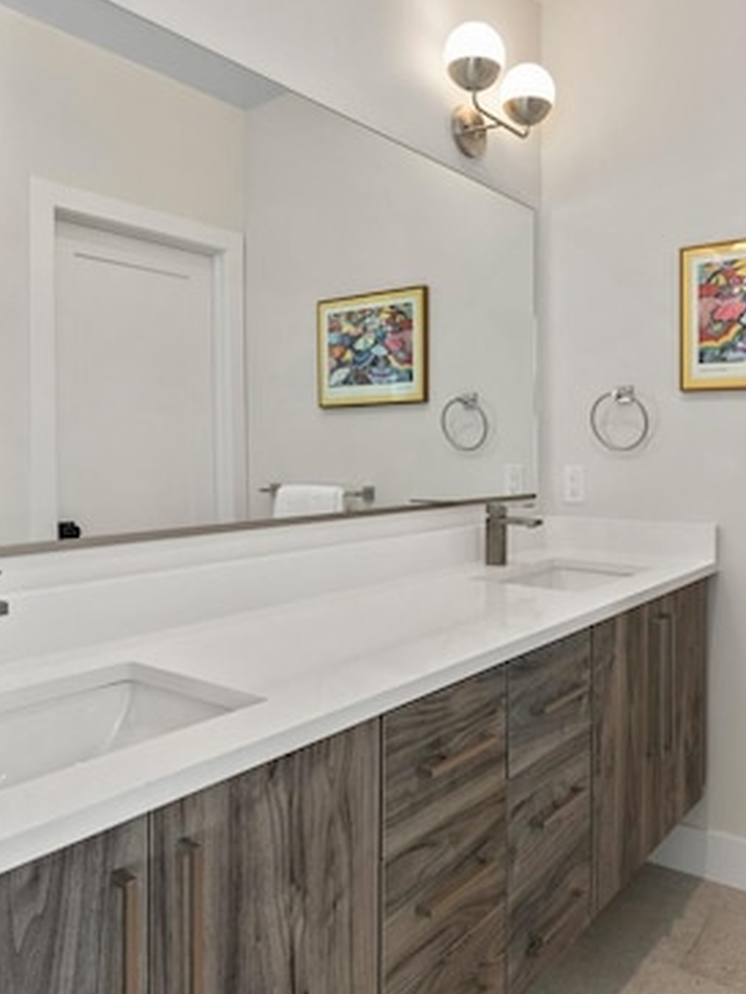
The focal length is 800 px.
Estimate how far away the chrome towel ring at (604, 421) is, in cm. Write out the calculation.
Endpoints: (620, 385), (620, 453)
Physical size ≈ 20.3 cm
Size in the image = 453 - 385 = 68 px
Depth = focal length · physical size / size in the image = 800 · 20.3 / 68 = 238.8 cm
